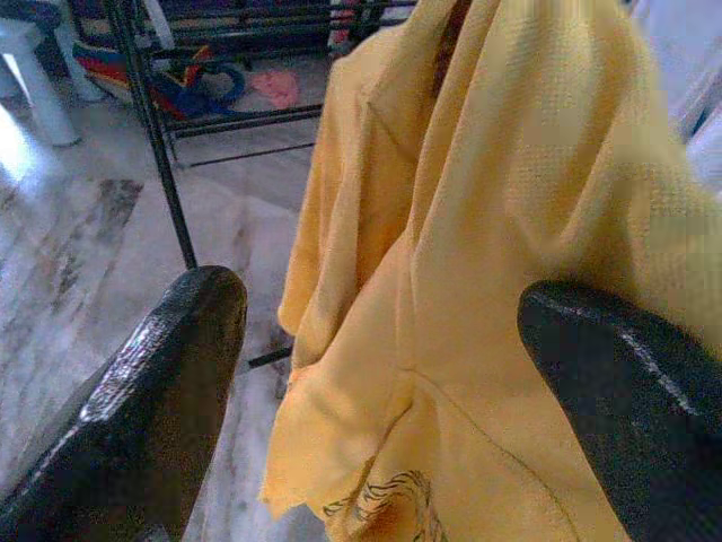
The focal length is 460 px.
Using depth, how far is the surface at x=9, y=52 from the surface at x=406, y=442 (cm)? -> 130.6
What distance separates the surface at x=406, y=442 from the camera (cm)? -> 17.3
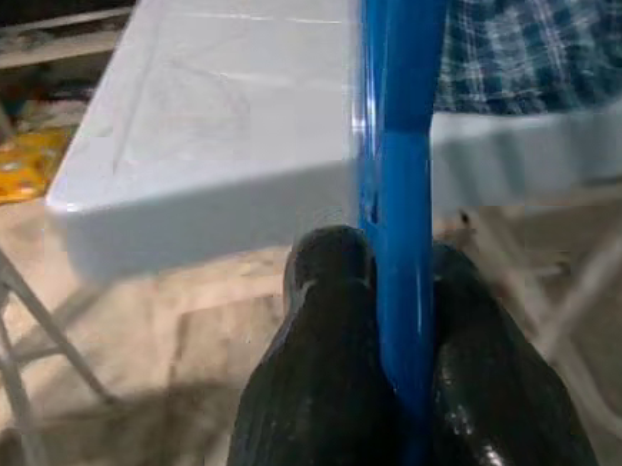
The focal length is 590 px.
Using depth, how far is the surface at x=190, y=370 from the surface at x=205, y=240 (cm)? -> 94.4
What distance separates the surface at x=190, y=370 from the camera (cm)? -> 115.3
